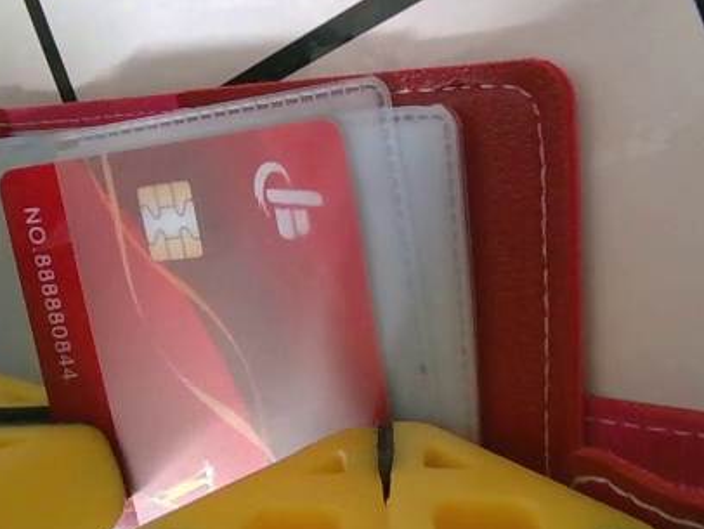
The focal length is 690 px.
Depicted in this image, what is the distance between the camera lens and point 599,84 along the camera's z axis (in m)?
0.076

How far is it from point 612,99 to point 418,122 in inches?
0.88

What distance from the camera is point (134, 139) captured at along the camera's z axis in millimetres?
96

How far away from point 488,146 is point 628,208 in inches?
0.70

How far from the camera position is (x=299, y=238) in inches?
3.57

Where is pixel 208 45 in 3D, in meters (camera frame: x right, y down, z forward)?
(-0.022, -0.034, 0.103)

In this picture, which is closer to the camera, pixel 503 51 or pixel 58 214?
pixel 503 51

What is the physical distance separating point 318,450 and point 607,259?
0.136ft

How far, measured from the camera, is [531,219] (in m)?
0.080

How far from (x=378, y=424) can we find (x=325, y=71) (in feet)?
0.158

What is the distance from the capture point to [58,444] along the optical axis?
0.101 meters

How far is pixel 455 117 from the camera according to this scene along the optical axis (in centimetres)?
8.0

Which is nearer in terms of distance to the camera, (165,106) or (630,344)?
(630,344)

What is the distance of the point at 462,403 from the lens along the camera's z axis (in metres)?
0.089

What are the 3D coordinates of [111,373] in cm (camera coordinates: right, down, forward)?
(-3.6, 1.6, 10.6)

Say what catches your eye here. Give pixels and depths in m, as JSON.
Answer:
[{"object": "red credit card", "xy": [219, 293], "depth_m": 0.097}]

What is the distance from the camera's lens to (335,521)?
7.0 centimetres
